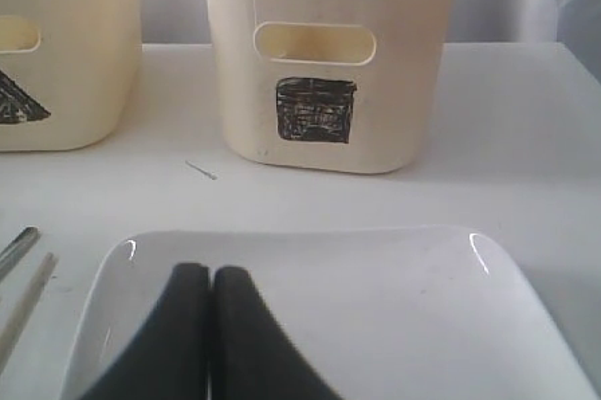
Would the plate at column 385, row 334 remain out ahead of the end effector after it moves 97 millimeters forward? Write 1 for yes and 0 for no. 1
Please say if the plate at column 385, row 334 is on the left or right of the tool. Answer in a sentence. To center on the plate at column 385, row 334, the arm must translate right.
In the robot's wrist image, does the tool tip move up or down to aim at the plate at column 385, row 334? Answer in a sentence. The gripper, to aim squarely at the plate at column 385, row 334, must move in the image down.
